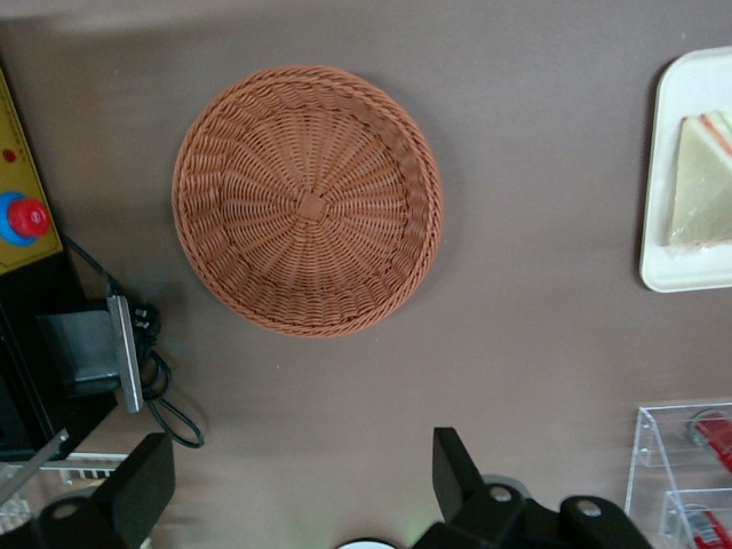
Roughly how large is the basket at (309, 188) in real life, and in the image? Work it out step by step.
Physical span ≈ 28.9 cm
Edges: (307, 66), (307, 335)
Apparent span = 335 - 66 = 269 px
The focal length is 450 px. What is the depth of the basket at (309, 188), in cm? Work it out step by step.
Depth = focal length * physical span / apparent span = 450 * 28.9 / 269 = 48.3 cm
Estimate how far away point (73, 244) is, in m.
0.554
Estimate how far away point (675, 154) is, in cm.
49.4
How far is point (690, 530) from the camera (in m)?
0.537
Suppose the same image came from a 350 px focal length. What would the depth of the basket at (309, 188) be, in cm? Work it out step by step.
Depth = focal length * physical span / apparent span = 350 * 28.9 / 269 = 37.6 cm
